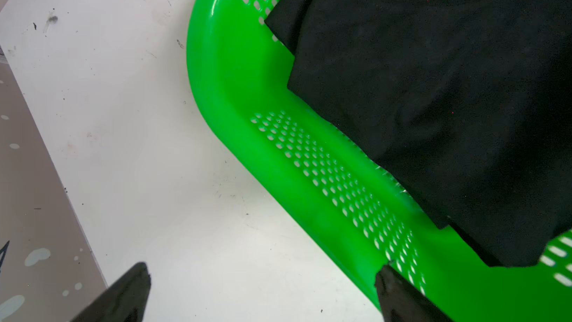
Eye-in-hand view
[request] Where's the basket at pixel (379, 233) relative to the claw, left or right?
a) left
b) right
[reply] b) right
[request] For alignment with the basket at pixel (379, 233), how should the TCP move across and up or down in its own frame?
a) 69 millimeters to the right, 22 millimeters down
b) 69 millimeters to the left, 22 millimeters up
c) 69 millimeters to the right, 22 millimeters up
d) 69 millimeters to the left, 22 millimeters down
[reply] a) 69 millimeters to the right, 22 millimeters down
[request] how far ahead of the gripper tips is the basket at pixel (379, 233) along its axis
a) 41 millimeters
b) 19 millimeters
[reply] a) 41 millimeters
